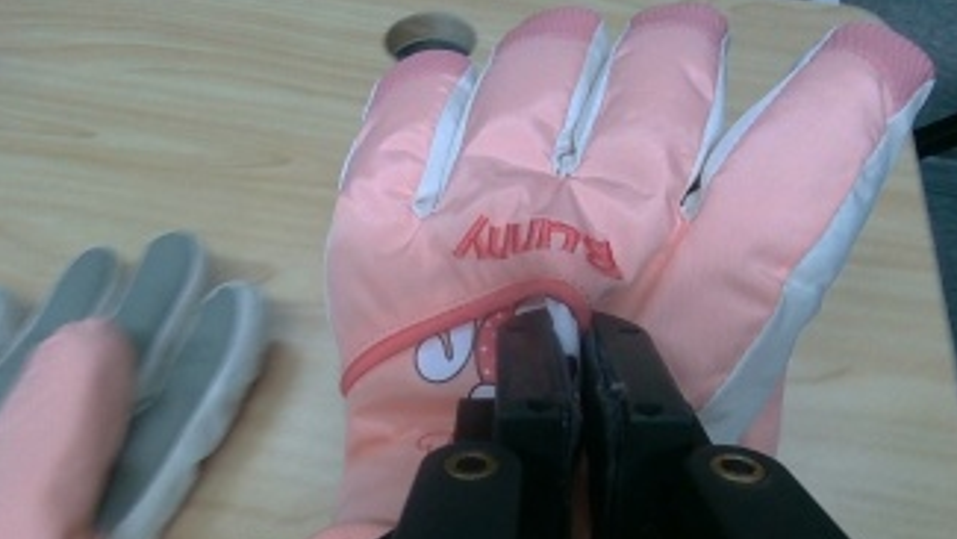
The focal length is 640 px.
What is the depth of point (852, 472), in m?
0.226
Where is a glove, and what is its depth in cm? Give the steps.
Pixel: (549, 187)
Edges: (329, 270), (816, 303)
Size in pixels = sqrt((816 - 329)**2 + (303 - 270)**2) = 488 px
Physical size ~ 9.8 cm
Distance from the camera = focal length * physical size / size in pixels = 640 * 9.8 / 488 = 12.9 cm
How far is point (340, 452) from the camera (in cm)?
22.6
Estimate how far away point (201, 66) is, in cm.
33.3
